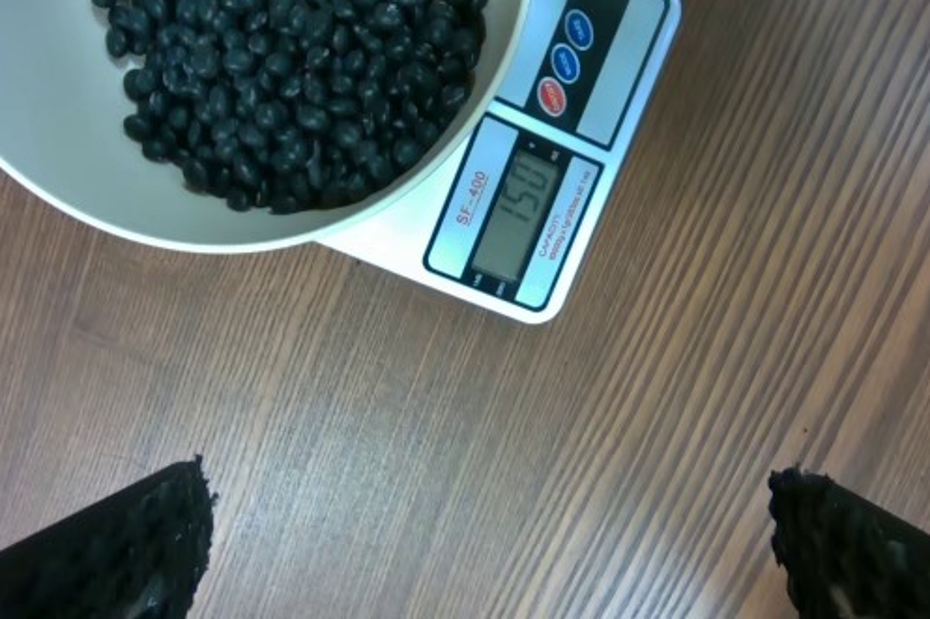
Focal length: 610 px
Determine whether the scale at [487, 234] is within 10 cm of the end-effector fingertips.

Nope

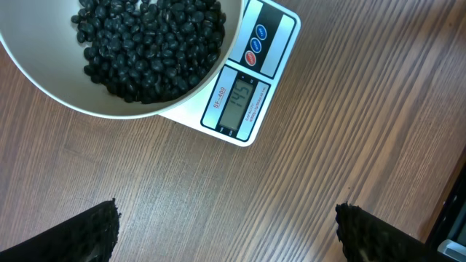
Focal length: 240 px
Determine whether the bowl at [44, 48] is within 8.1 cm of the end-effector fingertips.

Nope

